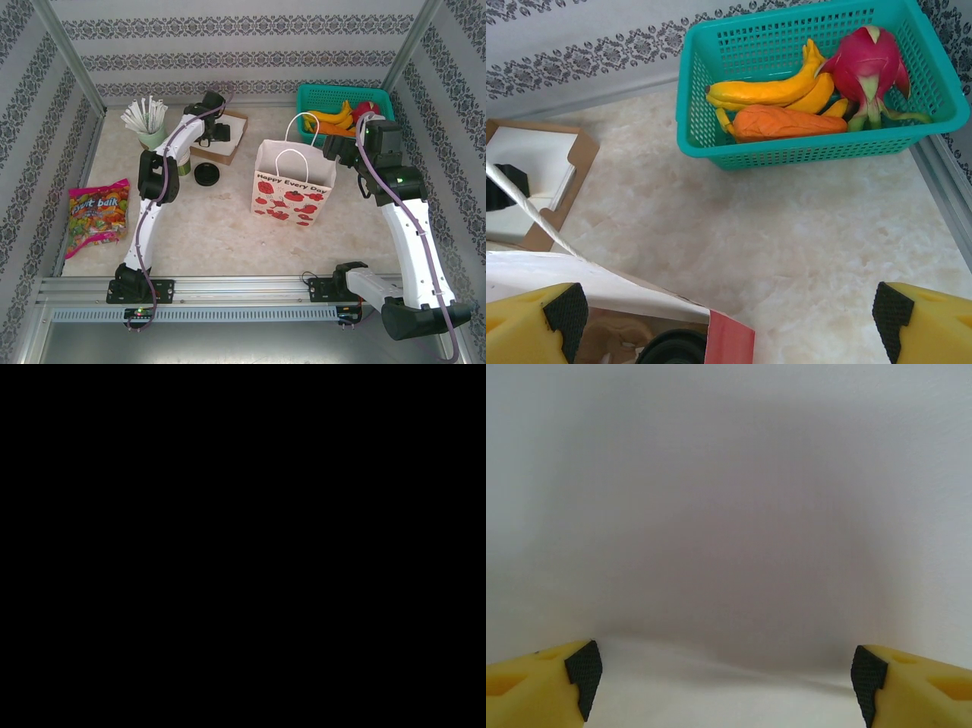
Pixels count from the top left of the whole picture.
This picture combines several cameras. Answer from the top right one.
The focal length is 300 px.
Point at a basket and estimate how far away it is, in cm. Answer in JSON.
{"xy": [789, 155], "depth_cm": 42.2}
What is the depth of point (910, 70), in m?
0.427
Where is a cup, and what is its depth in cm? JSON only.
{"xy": [672, 350], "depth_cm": 26.4}
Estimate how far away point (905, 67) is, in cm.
42.5
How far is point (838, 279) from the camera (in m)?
0.379
